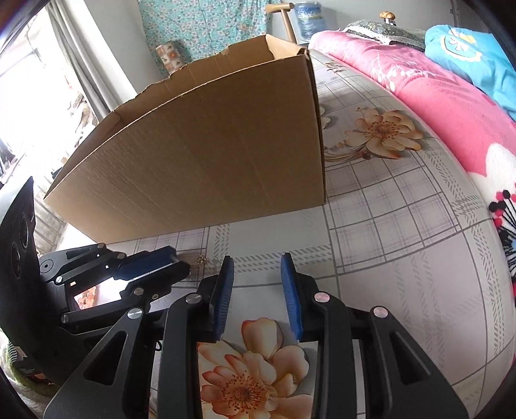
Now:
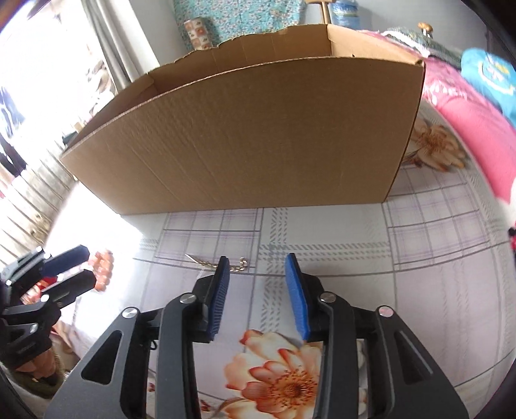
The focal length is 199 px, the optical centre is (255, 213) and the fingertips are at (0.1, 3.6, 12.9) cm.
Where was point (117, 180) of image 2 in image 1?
[90, 215]
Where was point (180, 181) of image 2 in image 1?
[135, 212]
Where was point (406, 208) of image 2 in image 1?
[351, 206]
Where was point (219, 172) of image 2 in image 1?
[159, 201]
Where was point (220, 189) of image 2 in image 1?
[167, 215]
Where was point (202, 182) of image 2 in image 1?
[151, 211]
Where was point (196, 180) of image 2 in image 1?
[146, 210]
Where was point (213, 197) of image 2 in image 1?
[166, 223]
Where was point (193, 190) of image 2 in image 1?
[147, 218]
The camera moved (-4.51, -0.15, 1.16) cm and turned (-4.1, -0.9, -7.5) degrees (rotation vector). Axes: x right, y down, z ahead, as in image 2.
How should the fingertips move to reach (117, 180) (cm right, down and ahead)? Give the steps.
Match in image 1: (90, 215)
Lens distortion: too large to triangulate
Depth ≈ 14.5 cm
Right of the camera ≈ -12.5 cm
Down from the camera ≈ -3.0 cm
From the fingertips = (right, down, depth) − fingertips = (-12.5, -3.0, 14.5) − (0.1, 3.6, 12.9) = (-12.6, -6.6, 1.6) cm
If I closed now, would that point be between the fingertips? no
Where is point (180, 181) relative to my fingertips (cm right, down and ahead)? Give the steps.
Match in image 1: (135, 212)
Lens distortion: too large to triangulate
Depth ≈ 13.9 cm
Right of the camera ≈ -5.6 cm
Down from the camera ≈ -2.4 cm
From the fingertips = (right, down, depth) − fingertips = (-5.6, -2.4, 13.9) − (0.1, 3.6, 12.9) = (-5.7, -6.0, 1.0) cm
If I closed now, would that point be between the fingertips? no
